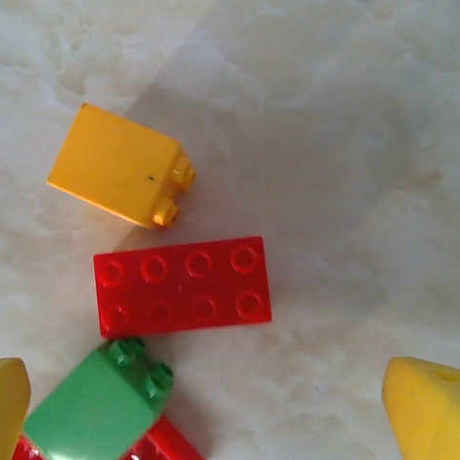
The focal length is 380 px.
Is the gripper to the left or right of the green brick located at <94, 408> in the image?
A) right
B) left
A) right
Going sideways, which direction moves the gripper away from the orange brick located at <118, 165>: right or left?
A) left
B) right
B) right
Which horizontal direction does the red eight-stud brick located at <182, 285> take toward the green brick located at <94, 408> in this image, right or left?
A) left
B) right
A) left
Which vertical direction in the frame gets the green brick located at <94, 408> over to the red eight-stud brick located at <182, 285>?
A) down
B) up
B) up
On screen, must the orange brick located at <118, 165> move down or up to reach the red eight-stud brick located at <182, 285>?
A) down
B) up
A) down
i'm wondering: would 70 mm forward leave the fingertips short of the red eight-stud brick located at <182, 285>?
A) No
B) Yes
A) No
